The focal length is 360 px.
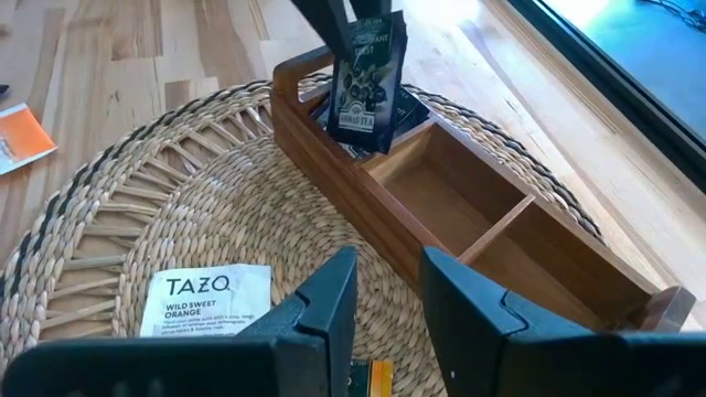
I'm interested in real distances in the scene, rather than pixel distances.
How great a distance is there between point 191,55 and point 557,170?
1.116ft

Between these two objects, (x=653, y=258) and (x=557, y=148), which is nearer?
(x=653, y=258)

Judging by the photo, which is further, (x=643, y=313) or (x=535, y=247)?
(x=535, y=247)

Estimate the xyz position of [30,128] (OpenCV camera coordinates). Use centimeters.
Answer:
(-24.6, -5.3, 26.5)

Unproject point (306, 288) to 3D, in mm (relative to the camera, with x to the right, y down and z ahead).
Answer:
(-12, 19, 77)

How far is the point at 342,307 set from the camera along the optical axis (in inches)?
2.86

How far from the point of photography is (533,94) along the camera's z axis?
0.346 m

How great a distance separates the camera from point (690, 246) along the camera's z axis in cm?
25.6

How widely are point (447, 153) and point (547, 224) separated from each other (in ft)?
0.246

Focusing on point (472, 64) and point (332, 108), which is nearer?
point (332, 108)

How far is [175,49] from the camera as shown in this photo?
33.8 cm

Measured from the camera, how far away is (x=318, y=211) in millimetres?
242

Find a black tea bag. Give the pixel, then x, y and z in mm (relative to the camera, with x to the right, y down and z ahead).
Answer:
[367,82], at (4, -67, 206)

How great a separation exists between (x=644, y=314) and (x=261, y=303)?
0.640 ft

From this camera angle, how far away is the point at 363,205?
0.212m

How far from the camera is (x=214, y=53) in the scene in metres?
0.339

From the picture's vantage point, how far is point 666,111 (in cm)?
32.5

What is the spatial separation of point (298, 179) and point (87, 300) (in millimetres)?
141
